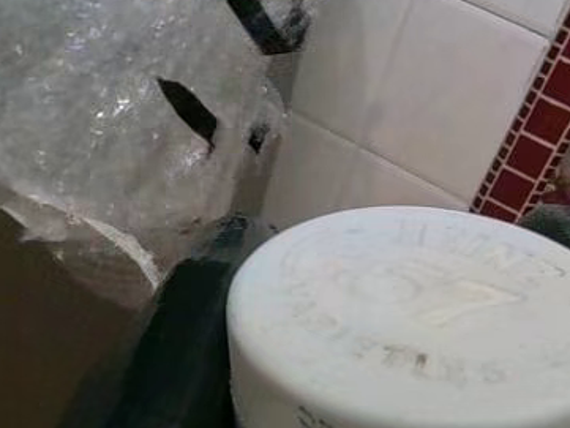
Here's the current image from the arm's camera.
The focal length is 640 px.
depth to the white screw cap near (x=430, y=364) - 2 inches
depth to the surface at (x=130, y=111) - 14 inches
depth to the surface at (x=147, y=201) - 15 inches
